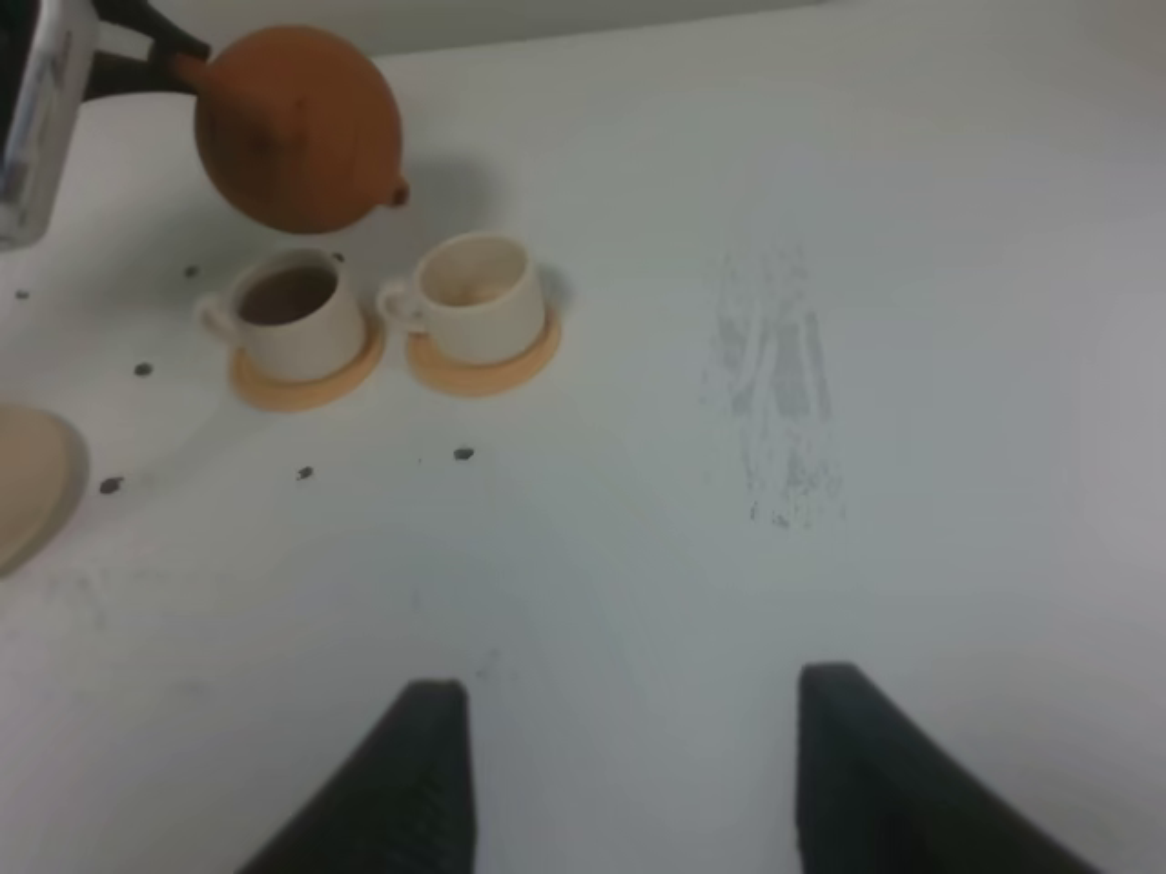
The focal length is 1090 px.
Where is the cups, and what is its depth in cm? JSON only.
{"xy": [294, 315], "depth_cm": 52.0}
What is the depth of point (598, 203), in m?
0.583
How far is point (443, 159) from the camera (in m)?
0.630
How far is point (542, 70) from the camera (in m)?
0.677
